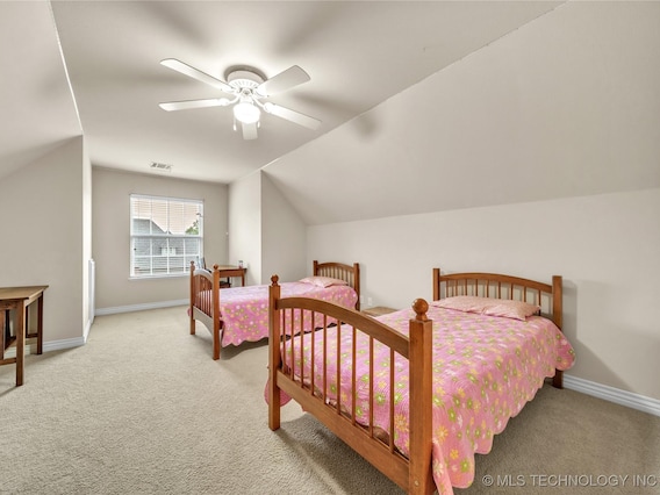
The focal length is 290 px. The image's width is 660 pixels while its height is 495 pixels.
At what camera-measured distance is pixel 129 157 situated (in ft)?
13.7

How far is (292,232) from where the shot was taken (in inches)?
206

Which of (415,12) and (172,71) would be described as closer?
(415,12)

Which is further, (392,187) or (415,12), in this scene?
(392,187)

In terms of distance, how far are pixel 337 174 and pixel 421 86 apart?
1.69 m

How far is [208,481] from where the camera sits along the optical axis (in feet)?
4.97

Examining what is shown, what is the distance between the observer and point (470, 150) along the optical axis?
268 cm

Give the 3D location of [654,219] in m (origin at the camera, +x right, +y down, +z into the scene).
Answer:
(2.42, -0.21, 2.23)

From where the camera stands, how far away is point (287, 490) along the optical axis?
1.47 meters

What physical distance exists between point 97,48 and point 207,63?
0.68 metres

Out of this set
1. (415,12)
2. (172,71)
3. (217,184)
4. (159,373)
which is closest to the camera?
(415,12)

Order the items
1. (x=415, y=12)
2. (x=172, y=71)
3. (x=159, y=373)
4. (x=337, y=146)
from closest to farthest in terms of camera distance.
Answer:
(x=415, y=12) < (x=172, y=71) < (x=159, y=373) < (x=337, y=146)

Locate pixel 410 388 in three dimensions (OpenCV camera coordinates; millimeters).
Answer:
(314, 552, 1145)

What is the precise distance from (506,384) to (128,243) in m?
5.82

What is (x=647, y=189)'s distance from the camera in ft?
7.39

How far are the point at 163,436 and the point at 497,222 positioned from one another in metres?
3.38

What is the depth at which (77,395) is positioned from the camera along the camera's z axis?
2.33 metres

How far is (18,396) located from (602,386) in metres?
4.76

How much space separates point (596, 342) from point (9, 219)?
584 cm

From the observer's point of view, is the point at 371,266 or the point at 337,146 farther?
the point at 371,266

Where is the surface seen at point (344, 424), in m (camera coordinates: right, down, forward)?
(0.07, 0.90, 1.48)

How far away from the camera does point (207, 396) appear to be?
2.36 m

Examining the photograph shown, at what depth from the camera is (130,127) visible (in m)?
3.13
